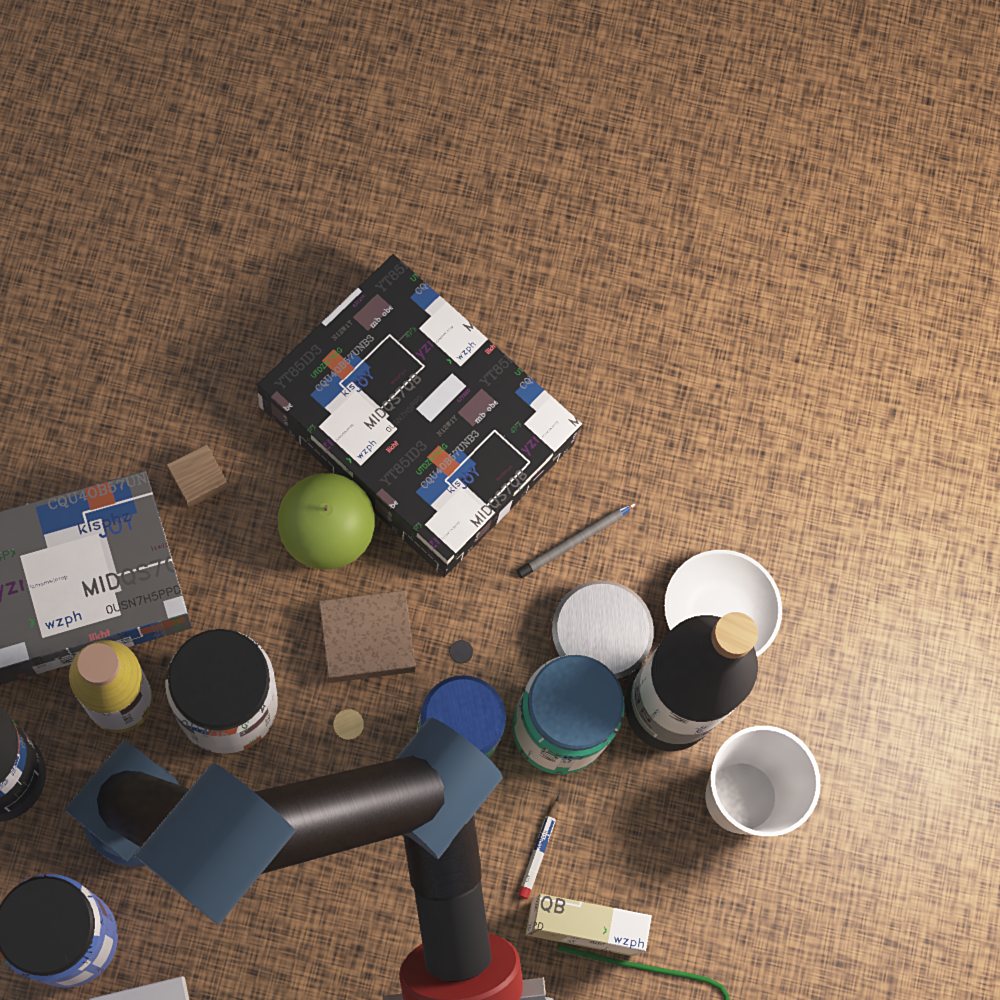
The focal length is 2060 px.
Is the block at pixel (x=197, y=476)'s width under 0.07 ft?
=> no
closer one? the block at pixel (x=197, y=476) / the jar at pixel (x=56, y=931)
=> jar
